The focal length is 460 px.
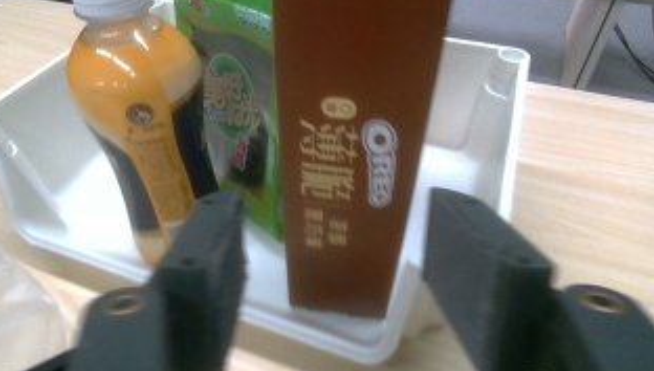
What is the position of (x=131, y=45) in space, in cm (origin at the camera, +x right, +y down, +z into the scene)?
(-8.1, -5.8, 18.3)

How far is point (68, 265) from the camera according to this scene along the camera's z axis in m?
0.27

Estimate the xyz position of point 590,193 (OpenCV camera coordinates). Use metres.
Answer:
(0.179, 0.006, 0.323)

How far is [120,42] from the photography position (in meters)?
0.18

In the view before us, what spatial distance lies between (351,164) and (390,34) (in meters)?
0.05

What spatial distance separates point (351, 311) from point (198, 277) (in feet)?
0.60

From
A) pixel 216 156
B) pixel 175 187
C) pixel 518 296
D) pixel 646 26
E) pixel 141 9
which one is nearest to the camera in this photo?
pixel 518 296

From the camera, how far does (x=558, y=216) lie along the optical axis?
1.010ft

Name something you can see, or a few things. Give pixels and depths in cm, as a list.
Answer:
- green packet [233,66]: 25.2 cm
- upright brown biscuit box [359,99]: 15.7 cm
- white tray [478,120]: 32.9 cm
- orange drink bottle [128,89]: 18.4 cm

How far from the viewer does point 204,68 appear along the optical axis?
273 millimetres

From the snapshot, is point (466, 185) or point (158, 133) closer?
point (158, 133)

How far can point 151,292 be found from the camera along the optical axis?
68 mm

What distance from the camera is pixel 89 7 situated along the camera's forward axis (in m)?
0.17

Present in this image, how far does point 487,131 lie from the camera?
1.069ft

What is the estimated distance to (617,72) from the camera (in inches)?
67.74

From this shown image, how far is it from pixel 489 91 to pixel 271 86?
6.19 inches

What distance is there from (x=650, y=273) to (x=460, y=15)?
1943 mm

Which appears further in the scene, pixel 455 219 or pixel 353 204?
pixel 353 204
